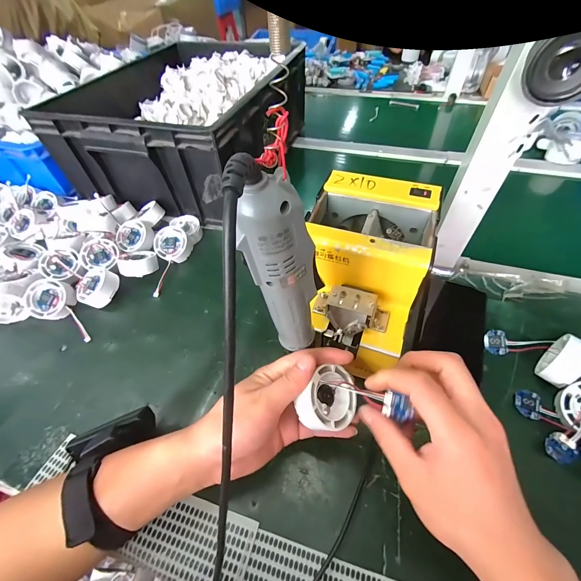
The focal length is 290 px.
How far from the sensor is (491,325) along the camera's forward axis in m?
0.373

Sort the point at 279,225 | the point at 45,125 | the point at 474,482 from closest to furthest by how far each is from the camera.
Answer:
1. the point at 279,225
2. the point at 474,482
3. the point at 45,125

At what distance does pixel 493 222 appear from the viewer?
2.549ft

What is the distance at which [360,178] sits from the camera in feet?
1.081

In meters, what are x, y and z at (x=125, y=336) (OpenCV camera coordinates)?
(-0.221, 0.061, 0.393)

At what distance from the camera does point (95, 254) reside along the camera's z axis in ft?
1.470

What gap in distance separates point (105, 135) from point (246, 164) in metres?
0.435

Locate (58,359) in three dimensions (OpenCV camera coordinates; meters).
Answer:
(-0.299, 0.089, 0.379)

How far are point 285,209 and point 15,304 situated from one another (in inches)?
18.11

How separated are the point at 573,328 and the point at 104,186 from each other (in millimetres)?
736

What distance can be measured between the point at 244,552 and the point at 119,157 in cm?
55.2

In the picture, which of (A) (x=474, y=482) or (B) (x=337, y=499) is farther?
(B) (x=337, y=499)

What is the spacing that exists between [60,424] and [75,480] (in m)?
0.131

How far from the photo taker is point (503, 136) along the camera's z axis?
0.283 metres

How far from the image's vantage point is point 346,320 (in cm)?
28.7

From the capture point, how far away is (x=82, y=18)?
0.910 m

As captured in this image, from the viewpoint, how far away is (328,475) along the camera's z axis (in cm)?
28.0

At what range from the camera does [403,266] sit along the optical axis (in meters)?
0.261

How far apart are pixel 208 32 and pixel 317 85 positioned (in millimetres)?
1081

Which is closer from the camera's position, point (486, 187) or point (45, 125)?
point (486, 187)

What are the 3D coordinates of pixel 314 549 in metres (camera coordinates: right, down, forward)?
(0.021, 0.219, 0.249)

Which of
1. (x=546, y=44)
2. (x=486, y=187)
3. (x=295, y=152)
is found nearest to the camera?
(x=546, y=44)

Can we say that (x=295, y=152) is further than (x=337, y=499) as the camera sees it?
Yes
